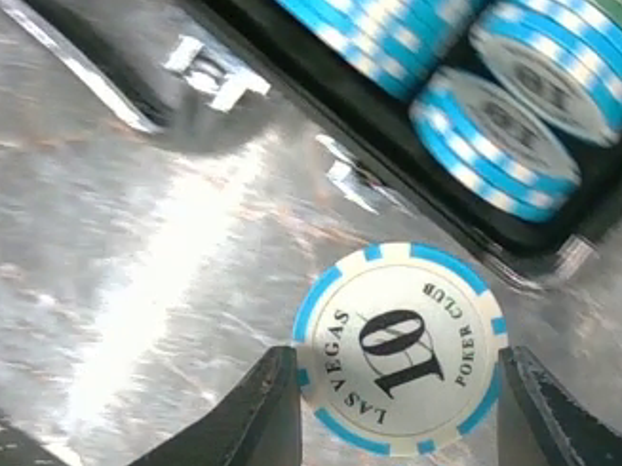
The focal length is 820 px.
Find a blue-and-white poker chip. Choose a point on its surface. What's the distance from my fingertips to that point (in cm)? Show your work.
Where the fingertips would meet: at (404, 363), depth ≈ 14.9 cm
Blue-and-white poker chip: at (400, 337), depth ≈ 15.1 cm
Ahead = object depth − fingertip depth = 15.1 − 14.9 = 0.2 cm
Right of the fingertips ≈ -0.1 cm
Down from the fingertips ≈ -0.5 cm
Total distance = √(ahead² + right² + down²) = √(0.2² + (-0.1)² + (-0.5)²) = 0.5 cm
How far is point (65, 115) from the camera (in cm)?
23.2
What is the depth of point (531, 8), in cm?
17.3
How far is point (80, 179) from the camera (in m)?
0.232
